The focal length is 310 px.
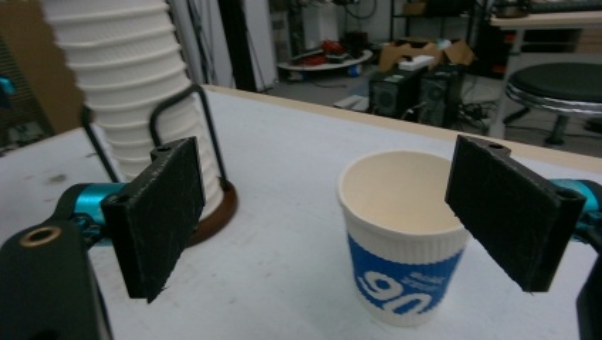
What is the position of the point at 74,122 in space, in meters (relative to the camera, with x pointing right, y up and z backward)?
(-1.240, 0.259, -1.677)

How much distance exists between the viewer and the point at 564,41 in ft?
4.833

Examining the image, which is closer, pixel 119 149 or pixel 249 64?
pixel 119 149

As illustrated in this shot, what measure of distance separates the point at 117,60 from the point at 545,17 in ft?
4.507

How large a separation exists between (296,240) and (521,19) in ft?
4.139

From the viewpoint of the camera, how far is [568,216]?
0.059 meters

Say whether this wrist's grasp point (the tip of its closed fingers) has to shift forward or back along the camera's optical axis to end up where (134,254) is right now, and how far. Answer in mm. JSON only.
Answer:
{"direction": "back", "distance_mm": 49}

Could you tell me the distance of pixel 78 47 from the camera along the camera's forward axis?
0.647ft

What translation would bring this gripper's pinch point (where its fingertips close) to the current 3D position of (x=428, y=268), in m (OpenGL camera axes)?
(0.056, -0.044, -0.044)

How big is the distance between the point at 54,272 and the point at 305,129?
0.422m

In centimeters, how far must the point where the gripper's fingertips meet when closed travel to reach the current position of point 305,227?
17.3

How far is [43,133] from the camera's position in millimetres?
1853

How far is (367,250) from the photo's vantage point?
6.38 inches

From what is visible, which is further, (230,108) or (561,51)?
(561,51)

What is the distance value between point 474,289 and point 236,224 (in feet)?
0.659

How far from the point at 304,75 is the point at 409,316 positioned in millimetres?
3008

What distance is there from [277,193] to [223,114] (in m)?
0.282

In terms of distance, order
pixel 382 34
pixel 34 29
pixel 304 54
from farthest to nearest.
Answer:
pixel 382 34 → pixel 304 54 → pixel 34 29

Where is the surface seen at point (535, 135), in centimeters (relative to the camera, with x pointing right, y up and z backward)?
(124.7, 18.3, -162.5)

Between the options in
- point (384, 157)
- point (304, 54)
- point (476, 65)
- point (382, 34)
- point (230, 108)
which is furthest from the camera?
point (382, 34)

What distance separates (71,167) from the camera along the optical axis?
434 millimetres

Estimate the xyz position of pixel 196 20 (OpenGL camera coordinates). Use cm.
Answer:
(-43.7, 62.7, -128.6)

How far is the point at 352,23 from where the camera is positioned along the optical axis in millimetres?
3421

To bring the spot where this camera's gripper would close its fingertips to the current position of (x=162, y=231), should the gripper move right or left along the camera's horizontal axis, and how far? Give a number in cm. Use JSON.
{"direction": "left", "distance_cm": 4.1}

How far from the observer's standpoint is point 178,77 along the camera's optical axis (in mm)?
238

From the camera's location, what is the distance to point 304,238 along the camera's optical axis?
268 millimetres

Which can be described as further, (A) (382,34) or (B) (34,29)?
(A) (382,34)
